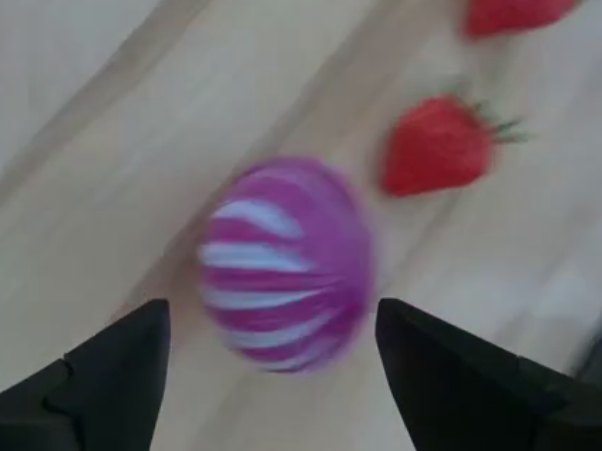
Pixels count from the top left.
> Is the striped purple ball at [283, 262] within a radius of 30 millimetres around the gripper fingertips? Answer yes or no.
yes
